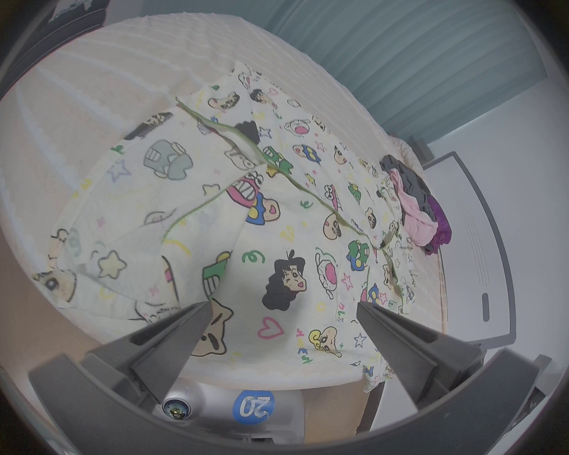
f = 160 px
In the actual world, the spot at pixel x=289, y=259 is how far from the spot at pixel x=153, y=196? A rough figure will do.
Answer:
141 mm.
How far away from the viewer does the spot at pixel x=232, y=199 sit? A rough figure will do.
Answer:
149 mm.
The spot at pixel x=393, y=98 or the spot at pixel x=306, y=322, which one's closer?
Answer:
The spot at pixel x=306, y=322.
Say the depth of the spot at pixel x=264, y=256. A rough figure will do.
Answer:
150 mm.
